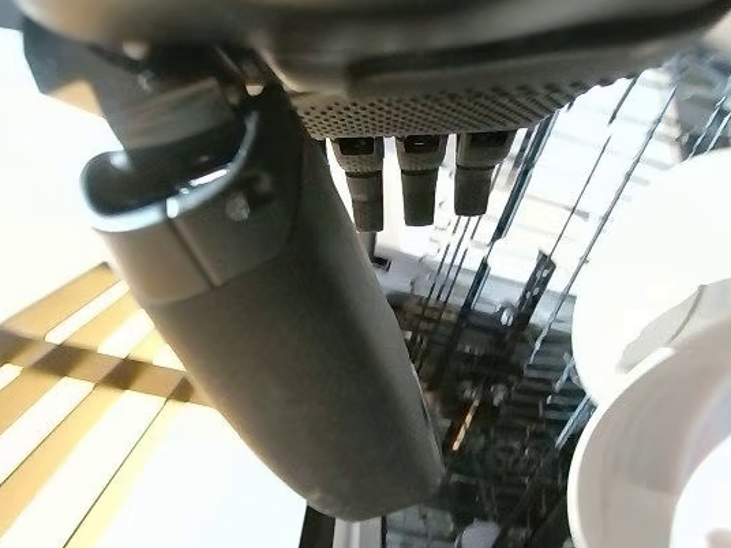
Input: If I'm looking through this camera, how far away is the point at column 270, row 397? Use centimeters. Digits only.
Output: 6.9
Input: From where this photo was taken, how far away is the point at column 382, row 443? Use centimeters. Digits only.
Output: 8.3
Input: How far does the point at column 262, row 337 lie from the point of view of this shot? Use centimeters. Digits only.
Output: 6.2
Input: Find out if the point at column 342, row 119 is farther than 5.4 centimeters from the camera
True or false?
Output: true
